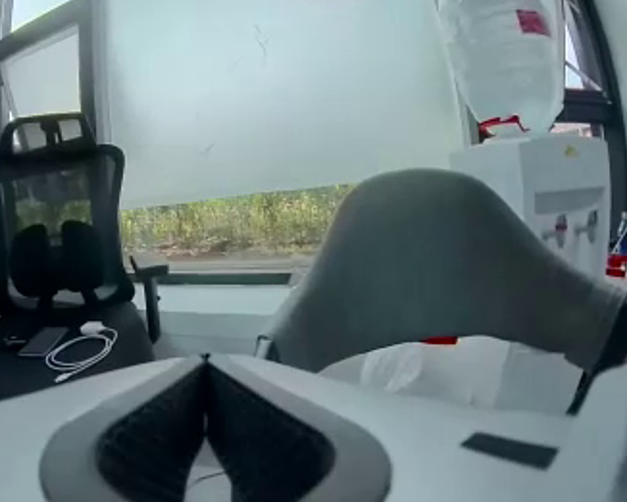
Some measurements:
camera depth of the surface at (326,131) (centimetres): 116.0
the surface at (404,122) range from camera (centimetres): 117.4
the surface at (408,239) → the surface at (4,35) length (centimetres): 251.4
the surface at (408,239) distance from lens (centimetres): 47.9
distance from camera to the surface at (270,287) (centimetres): 120.5
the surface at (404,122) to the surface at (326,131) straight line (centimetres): 32.8
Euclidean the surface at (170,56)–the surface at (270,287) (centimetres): 114.4
